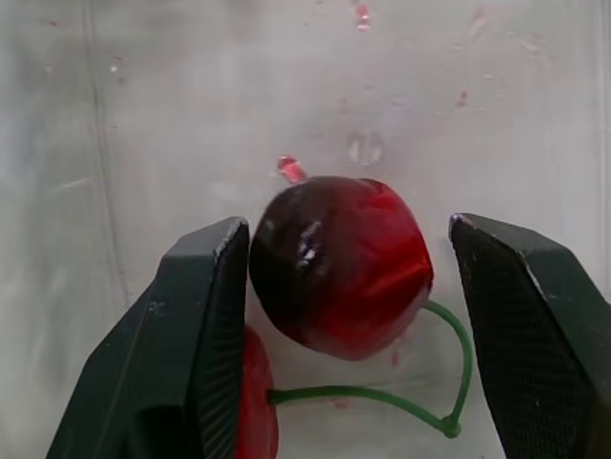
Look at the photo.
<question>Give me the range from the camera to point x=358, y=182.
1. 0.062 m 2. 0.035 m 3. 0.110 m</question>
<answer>3</answer>
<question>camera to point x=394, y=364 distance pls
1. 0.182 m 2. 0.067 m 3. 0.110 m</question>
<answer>3</answer>
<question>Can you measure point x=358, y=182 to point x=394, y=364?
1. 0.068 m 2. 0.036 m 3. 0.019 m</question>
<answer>2</answer>
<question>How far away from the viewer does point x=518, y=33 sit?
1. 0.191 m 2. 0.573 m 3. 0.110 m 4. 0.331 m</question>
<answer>3</answer>
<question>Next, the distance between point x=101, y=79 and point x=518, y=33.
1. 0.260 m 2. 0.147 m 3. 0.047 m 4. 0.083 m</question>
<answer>4</answer>
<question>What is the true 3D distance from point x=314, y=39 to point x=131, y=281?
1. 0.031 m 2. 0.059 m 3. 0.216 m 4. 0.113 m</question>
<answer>2</answer>
